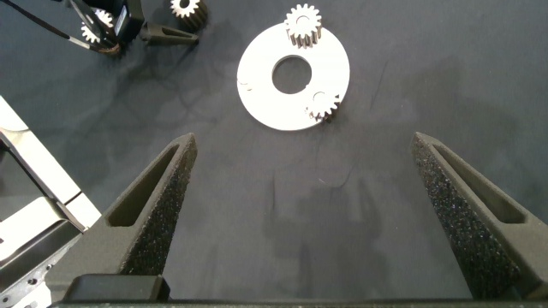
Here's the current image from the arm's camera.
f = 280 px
[request] From the camera's point of view, is the spot at (240, 216) or the spot at (117, 67) farther away?
a. the spot at (240, 216) b. the spot at (117, 67)
[reply] b. the spot at (117, 67)
[request] camera distance: the spot at (14, 192) less than the spot at (234, 125)?
a. No b. Yes
[reply] a. No
[request] How far from the spot at (240, 216) is the plate at (257, 85)?
a. 474 millimetres b. 161 millimetres c. 276 millimetres
[reply] b. 161 millimetres
[request] the depth at the spot at (366, 32)?
a. 669 millimetres b. 333 millimetres c. 1345 millimetres
[reply] b. 333 millimetres
[request] Can you see whether the spot at (57, 68) or the spot at (331, 45) is farther from the camera?
a. the spot at (331, 45) b. the spot at (57, 68)
[reply] b. the spot at (57, 68)
[request] In the actual world, the spot at (366, 32) is how far from the spot at (117, 67)?
a. 176 millimetres b. 344 millimetres
[reply] b. 344 millimetres
